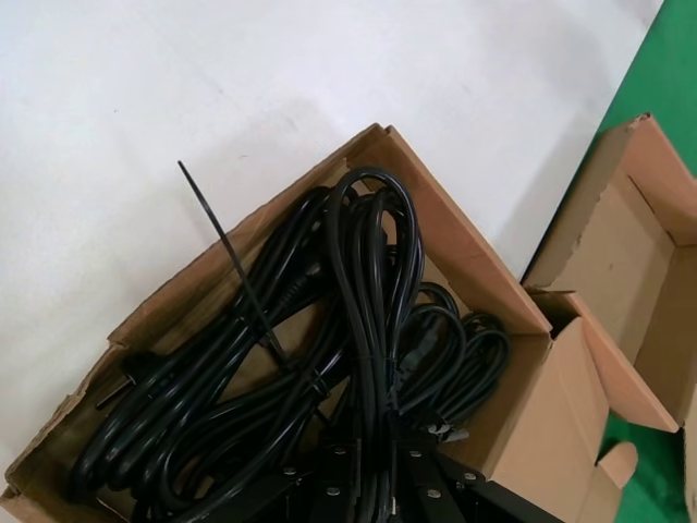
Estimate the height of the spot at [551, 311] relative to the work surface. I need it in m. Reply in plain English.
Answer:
Its height is 0.024 meters.
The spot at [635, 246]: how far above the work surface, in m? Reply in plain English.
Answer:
Its height is 0.000 meters.
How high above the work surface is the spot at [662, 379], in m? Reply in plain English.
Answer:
Its height is 0.027 meters.
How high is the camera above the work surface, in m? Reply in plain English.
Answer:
It's 0.247 meters up.
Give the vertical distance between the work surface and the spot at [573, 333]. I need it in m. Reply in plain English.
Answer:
Its height is 0.044 meters.
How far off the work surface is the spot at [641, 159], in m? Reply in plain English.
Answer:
It's 0.019 meters up.
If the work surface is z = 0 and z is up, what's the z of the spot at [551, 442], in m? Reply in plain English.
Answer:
Its height is 0.022 meters.
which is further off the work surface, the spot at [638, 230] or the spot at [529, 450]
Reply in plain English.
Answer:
The spot at [529, 450] is higher.
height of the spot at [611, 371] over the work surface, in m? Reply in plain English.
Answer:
It's 0.035 meters up.
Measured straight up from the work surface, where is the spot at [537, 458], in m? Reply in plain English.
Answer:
Its height is 0.022 meters.
